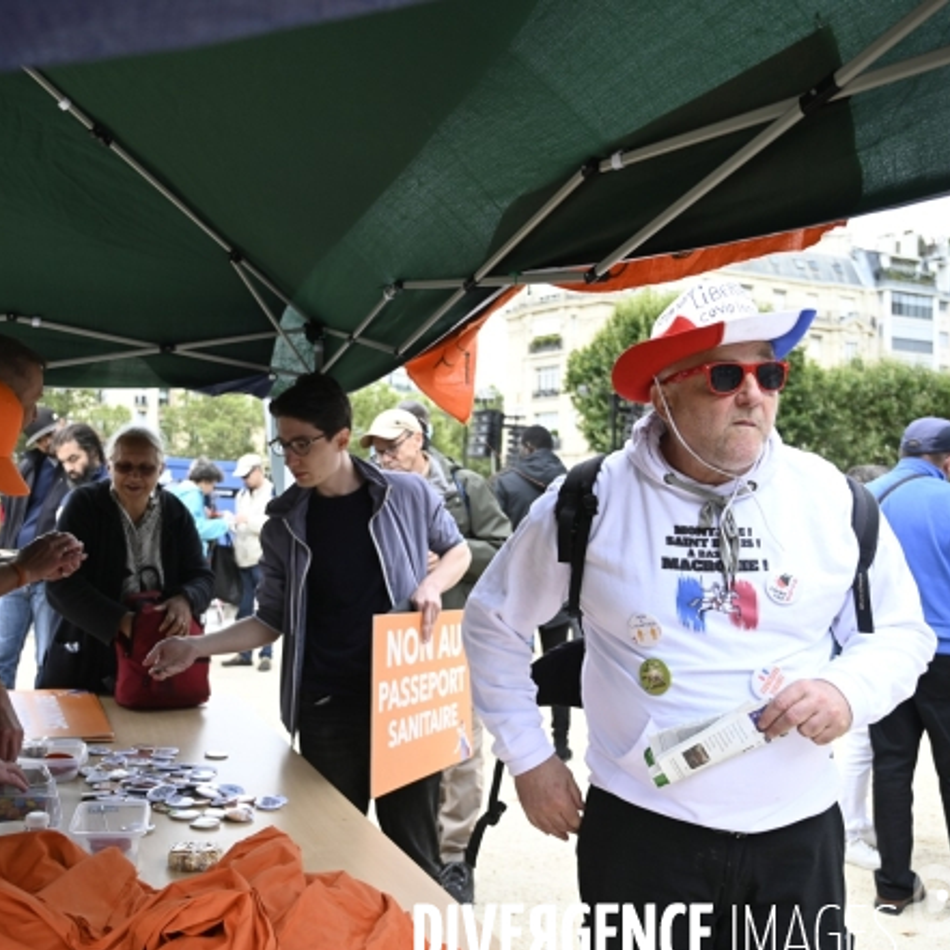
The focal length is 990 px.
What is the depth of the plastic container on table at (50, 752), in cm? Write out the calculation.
Opposite edges: (20, 752), (88, 752)
Physical size: about 17.7 cm
Size in pixels = 88 - 20 = 68 px
Distance = focal length * physical size / size in pixels = 990 * 17.7 / 68 = 257.7 cm
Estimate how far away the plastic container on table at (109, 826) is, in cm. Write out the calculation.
Opposite edges: (69, 830), (147, 830)
Physical size: about 15.3 cm
Size in pixels = 147 - 69 = 78 px
Distance = focal length * physical size / size in pixels = 990 * 15.3 / 78 = 194.2 cm
